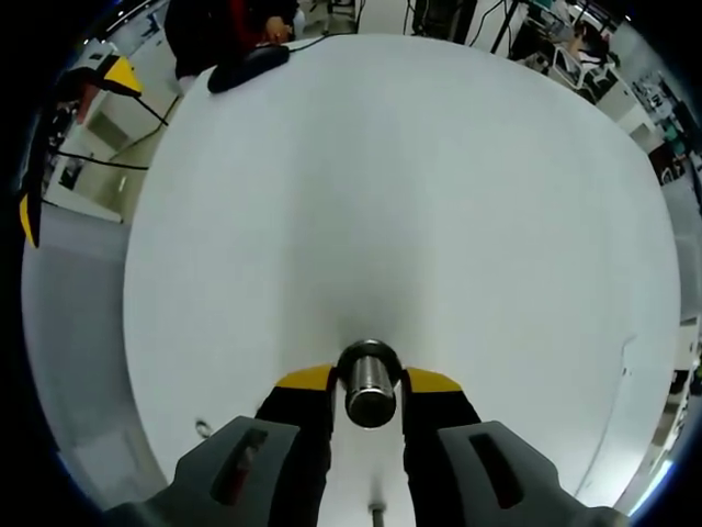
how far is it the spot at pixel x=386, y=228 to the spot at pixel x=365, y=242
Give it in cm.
1.6 cm
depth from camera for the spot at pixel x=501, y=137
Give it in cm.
16.1 cm
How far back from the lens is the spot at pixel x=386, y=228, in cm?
14.9 cm
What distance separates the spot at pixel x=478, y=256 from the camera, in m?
0.144 m
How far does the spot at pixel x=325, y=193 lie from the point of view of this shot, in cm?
15.4 cm
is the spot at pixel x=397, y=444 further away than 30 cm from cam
no
